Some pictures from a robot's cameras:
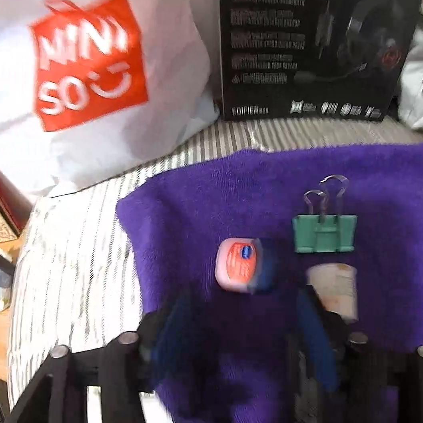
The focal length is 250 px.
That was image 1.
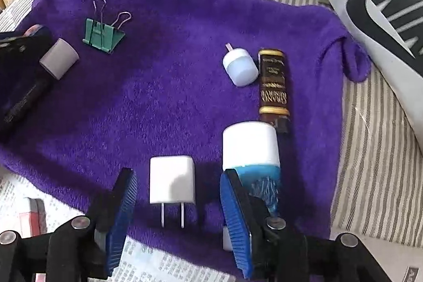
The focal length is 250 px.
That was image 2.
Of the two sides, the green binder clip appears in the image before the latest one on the right.
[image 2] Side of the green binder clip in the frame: left.
